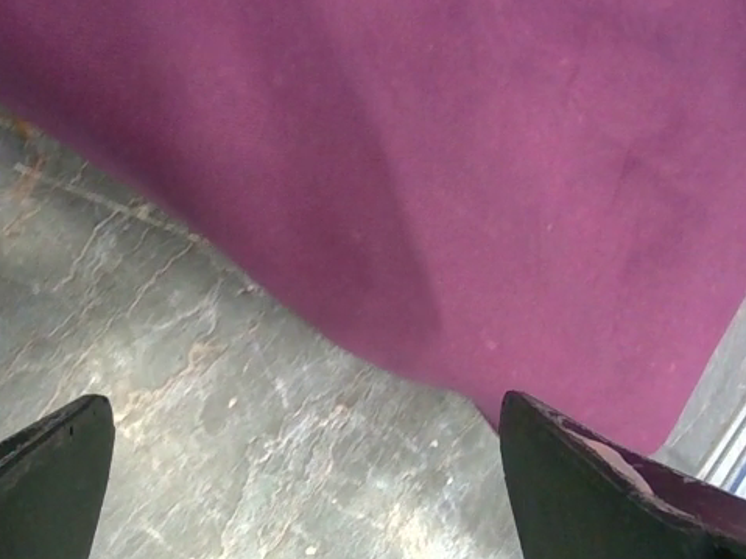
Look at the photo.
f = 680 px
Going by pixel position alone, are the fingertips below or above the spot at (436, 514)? above
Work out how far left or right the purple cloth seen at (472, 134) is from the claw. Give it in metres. 0.043 m to the right
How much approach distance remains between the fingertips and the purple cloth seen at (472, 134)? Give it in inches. 2.6 in
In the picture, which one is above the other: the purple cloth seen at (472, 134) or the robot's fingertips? the purple cloth seen at (472, 134)
